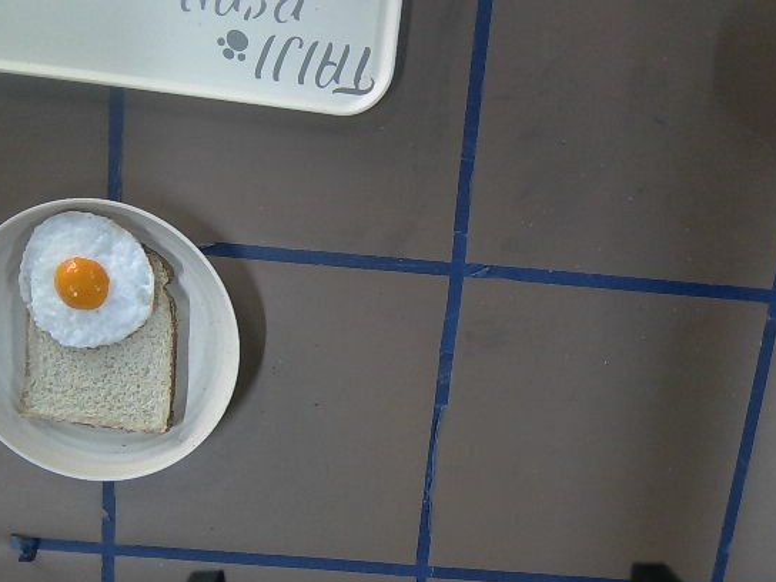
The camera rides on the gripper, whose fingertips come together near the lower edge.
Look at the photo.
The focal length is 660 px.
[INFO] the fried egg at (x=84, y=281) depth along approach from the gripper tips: 11 inches.
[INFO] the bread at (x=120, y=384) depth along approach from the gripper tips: 12 inches.
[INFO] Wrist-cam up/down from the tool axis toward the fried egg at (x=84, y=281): Up.
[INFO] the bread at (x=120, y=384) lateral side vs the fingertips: Left.
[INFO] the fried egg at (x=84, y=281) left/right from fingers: Left 8 inches.
